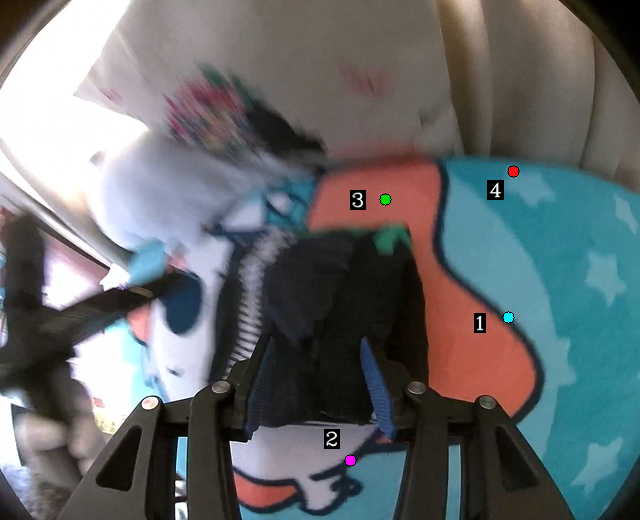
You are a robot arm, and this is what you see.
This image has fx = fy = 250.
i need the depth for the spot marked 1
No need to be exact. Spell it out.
Fourteen centimetres.
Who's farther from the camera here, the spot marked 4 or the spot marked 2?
The spot marked 4.
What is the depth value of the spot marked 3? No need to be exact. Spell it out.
Twenty-three centimetres.
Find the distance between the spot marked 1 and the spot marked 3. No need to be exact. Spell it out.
Sixteen centimetres.
